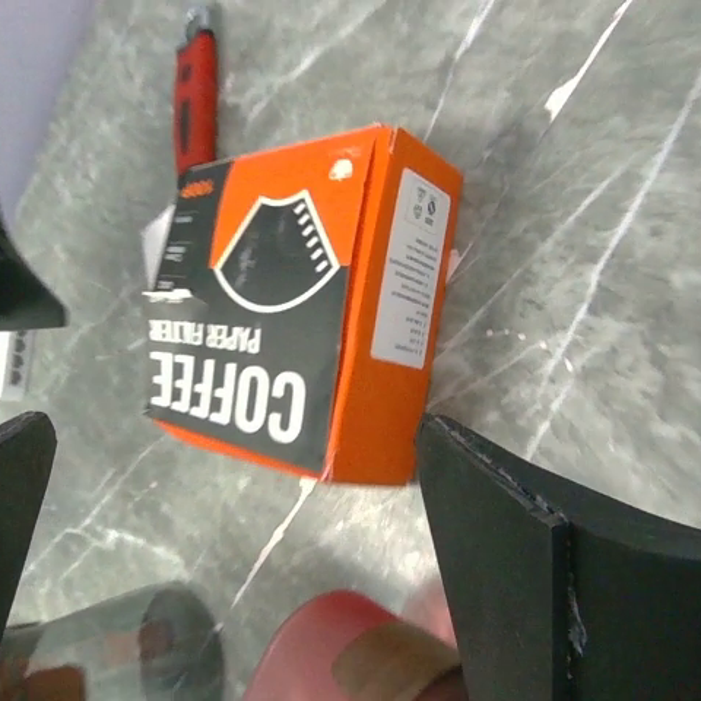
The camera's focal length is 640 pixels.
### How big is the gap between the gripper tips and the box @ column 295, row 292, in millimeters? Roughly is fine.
111mm

